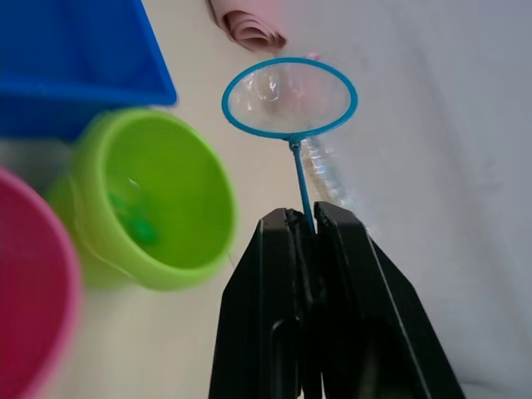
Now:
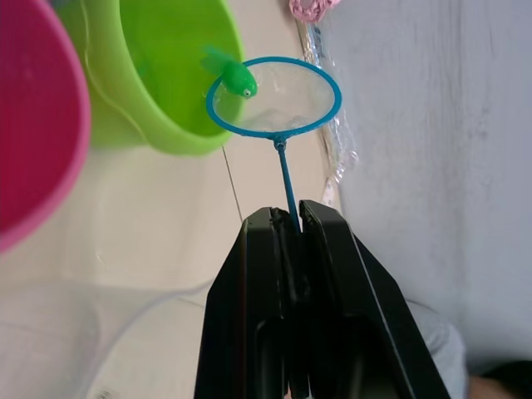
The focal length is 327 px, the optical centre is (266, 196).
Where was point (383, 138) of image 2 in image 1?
[394, 204]
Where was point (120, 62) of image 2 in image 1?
[106, 225]
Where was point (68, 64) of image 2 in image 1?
[55, 244]
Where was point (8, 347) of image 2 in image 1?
out of view
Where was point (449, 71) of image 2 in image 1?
[436, 130]
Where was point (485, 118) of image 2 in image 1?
[488, 163]
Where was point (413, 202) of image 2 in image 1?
[447, 261]
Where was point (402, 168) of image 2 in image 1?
[423, 229]
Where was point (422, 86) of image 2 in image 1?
[416, 149]
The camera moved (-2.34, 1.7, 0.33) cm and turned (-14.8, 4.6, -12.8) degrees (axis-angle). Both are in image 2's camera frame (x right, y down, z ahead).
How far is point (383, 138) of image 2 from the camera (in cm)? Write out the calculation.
Match in image 1: (394, 204)
Lens distortion: small
With the camera's turn undone = (394, 204) rotated by (14.8, -4.6, 12.8) degrees = (371, 145)
Shift in x = 371 - 383 = -12 px
Pixels from centre = 371 - 266 = 105 px
Depth = (focal length * move right - pixels from centre * move ahead) / shift = (327 * (-2.34) - 105 * 0.33) / (-12) = (-765.18 - 34.65) / (-12) = -799.83 / (-12) = 66.7 cm
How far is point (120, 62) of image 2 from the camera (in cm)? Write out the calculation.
Match in image 1: (106, 225)
Lens distortion: small
With the camera's turn undone = (106, 225) rotated by (14.8, -4.6, 12.8) degrees = (75, 98)
Shift in x = 75 - 120 = -45 px
Pixels from centre = 75 - 266 = -191 px
Depth = (focal length * move right - pixels from centre * move ahead) / shift = (327 * (-2.34) - (-191) * 0.33) / (-45) = (-765.18 - (-63.03)) / (-45) = -702.15 / (-45) = 15.6 cm
